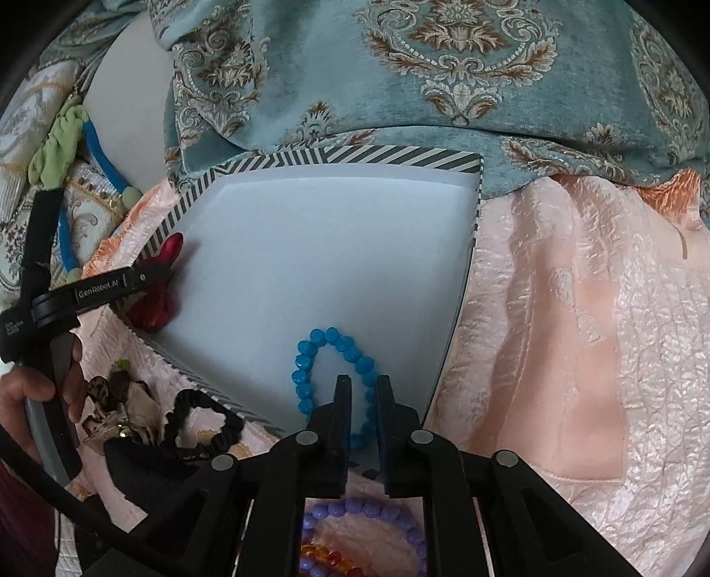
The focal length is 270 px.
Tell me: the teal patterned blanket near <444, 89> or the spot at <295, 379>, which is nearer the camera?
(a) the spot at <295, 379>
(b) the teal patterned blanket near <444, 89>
(a) the spot at <295, 379>
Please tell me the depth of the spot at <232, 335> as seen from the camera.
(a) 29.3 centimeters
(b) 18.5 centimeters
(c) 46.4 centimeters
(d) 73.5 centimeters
(b) 18.5 centimeters
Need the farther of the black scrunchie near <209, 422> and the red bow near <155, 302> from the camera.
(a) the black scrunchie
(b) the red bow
(b) the red bow
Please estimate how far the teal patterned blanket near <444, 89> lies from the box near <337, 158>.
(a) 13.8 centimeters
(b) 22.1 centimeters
(a) 13.8 centimeters
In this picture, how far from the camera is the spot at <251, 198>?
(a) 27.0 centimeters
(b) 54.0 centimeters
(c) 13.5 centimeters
(a) 27.0 centimeters
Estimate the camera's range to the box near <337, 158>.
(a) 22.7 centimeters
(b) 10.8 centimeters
(a) 22.7 centimeters
